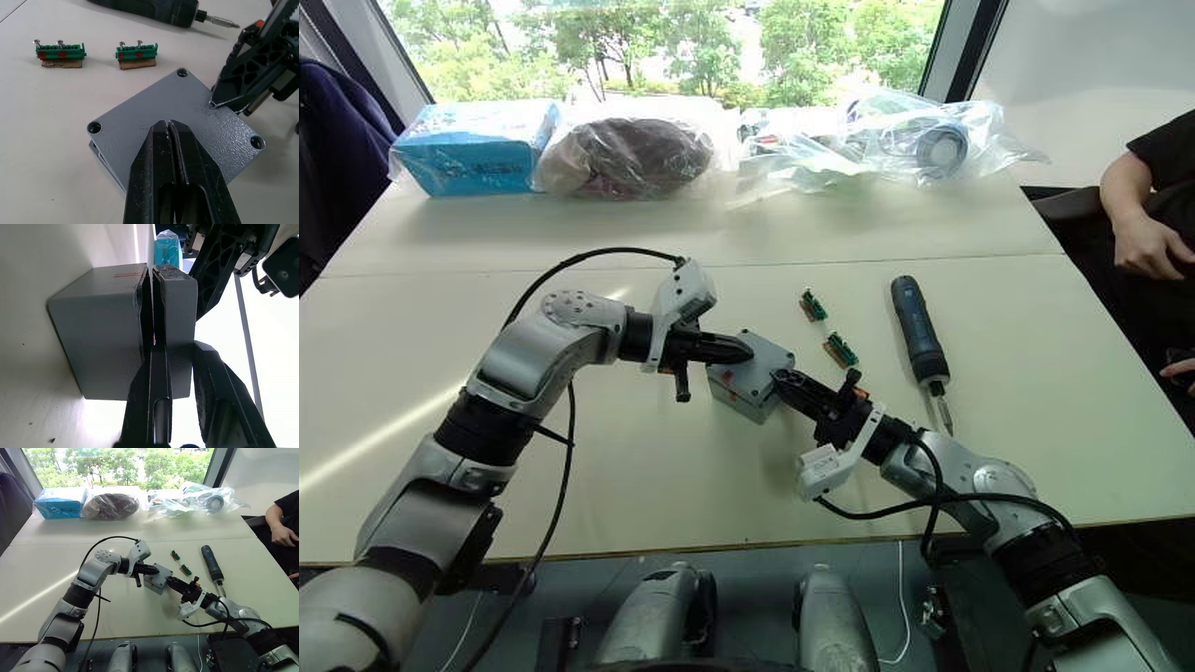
farther one between the box at [100, 341] and point [286, 243]: point [286, 243]
depth reading for point [133, 339]: 90 mm
point [161, 286] vs point [216, 415] nearer: point [216, 415]
point [237, 378] depth (from camera): 68 mm
Euclidean point [133, 339]–the box at [100, 341]: 17 mm
